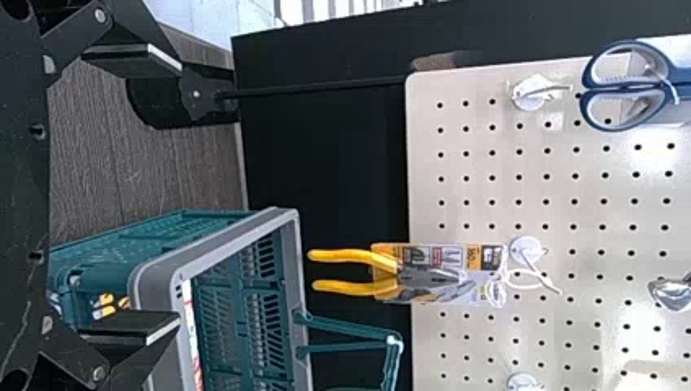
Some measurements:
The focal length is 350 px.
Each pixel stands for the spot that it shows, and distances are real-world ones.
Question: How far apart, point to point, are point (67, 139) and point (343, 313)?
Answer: They're about 40.5cm apart.

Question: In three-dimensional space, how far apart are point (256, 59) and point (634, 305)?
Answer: I get 58.2cm.

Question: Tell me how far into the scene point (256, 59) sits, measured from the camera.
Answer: Its depth is about 52.9cm.

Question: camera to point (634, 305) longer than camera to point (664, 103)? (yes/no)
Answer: yes

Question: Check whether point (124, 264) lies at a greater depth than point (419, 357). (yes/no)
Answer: no

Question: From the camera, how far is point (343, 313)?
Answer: Close to 53.7cm.

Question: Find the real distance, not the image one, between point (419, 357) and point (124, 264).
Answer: 37.9cm

